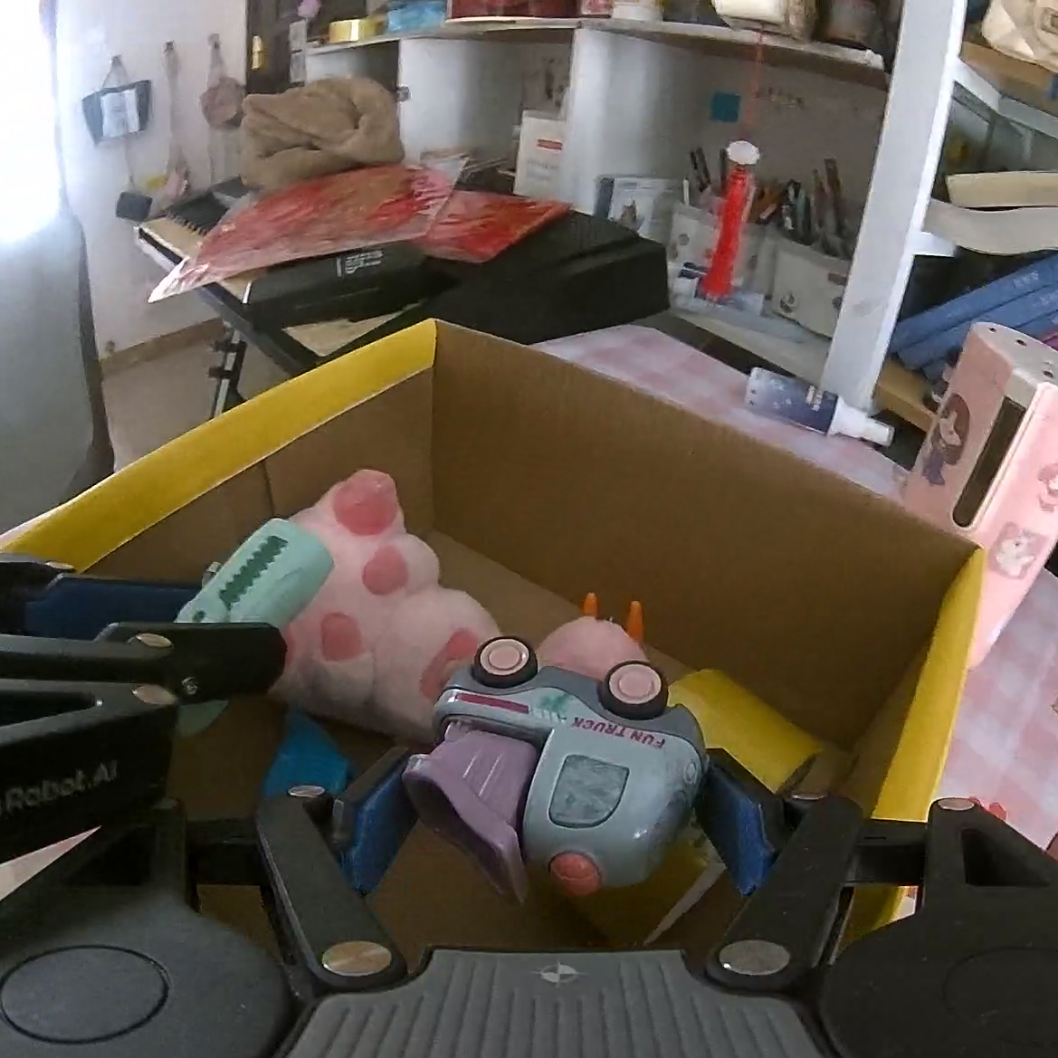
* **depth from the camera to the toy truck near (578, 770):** 114 mm
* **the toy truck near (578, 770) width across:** 51 mm
